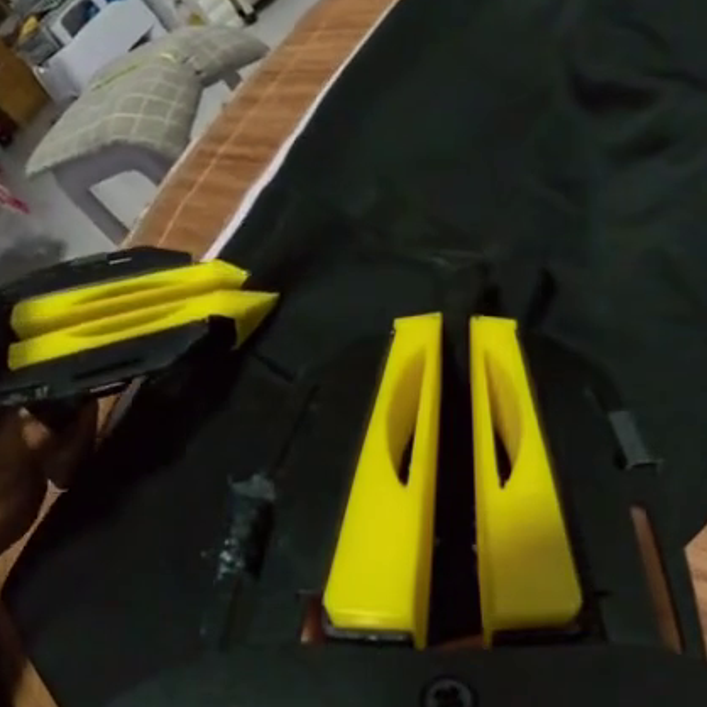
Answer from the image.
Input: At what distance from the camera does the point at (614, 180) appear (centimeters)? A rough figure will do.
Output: 23 cm.
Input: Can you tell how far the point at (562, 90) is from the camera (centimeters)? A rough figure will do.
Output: 27 cm.
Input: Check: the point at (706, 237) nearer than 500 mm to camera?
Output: Yes.
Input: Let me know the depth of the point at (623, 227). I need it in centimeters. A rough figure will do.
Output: 22 cm.
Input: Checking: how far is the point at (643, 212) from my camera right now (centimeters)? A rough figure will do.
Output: 22 cm.
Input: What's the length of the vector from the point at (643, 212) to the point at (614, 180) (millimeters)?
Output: 29 mm.
